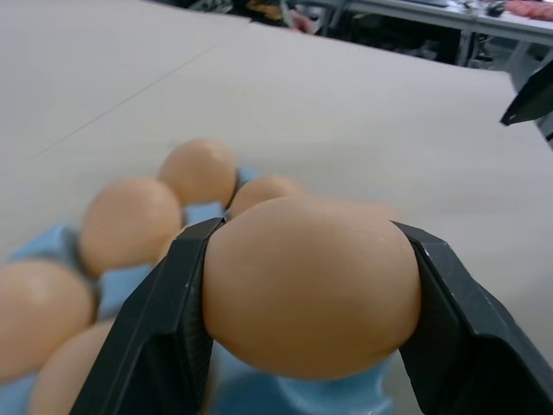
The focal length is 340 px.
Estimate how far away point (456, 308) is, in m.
0.061
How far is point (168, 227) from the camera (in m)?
0.149
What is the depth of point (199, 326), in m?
0.068
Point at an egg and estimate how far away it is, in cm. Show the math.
Position in the image: (312, 283)
Edge pixels: (203, 287), (420, 287)
Apparent span = 420 - 203 = 217 px
Actual span ≈ 4.5 cm
Depth = focal length × actual span / apparent span = 340 × 4.5 / 217 = 7.1 cm
